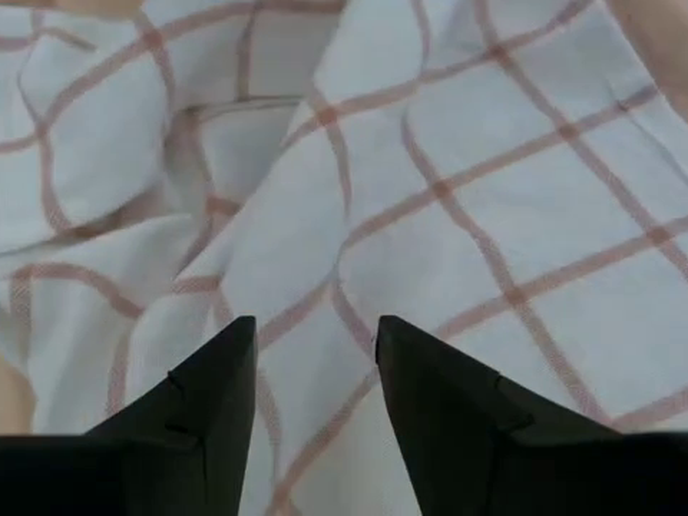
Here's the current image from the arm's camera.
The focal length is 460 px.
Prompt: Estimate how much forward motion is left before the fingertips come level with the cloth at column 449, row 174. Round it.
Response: 0.11 m

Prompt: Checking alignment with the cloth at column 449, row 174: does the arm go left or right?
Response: right

